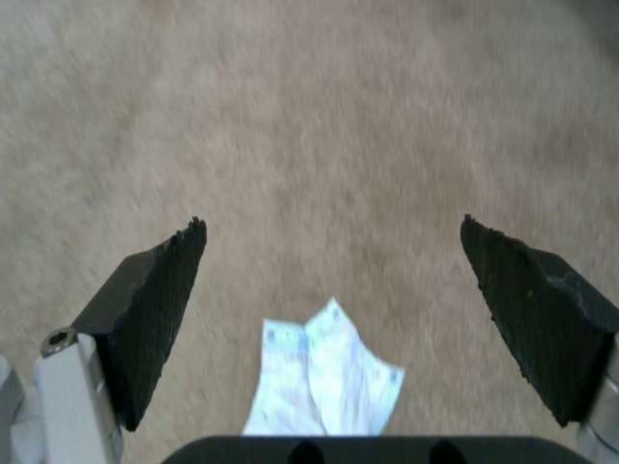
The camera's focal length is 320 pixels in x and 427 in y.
Distance from camera to point column 460, row 131: does it exceed 30 cm? Answer yes or no. Answer: Yes
Of point column 370, row 388 and point column 95, row 69, which sits deeper in the scene? Answer: Point column 95, row 69
Give me the range from the camera to point column 135, row 216. Answer: 33.5 cm
Roughly how much farther back than point column 231, row 164 is point column 471, row 32? Answer: 19.0 cm
